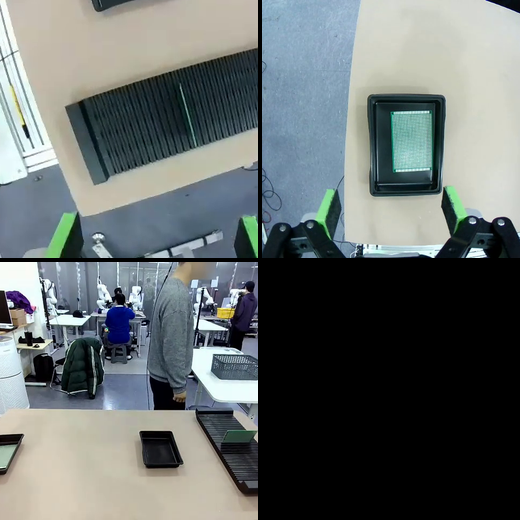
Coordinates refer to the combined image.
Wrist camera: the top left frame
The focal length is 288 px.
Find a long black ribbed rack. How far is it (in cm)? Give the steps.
Pixel: (139, 129)
Opposite edges: (170, 72), (196, 147)
Span in pixels = sqrt((196 - 170)**2 + (147 - 72)**2) = 79 px
True span ~ 17.5 cm
Depth = focal length * true span / span in pixels = 288 * 17.5 / 79 = 63.8 cm
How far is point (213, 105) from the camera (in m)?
0.621
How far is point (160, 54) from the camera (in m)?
0.599
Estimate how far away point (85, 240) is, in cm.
167.0
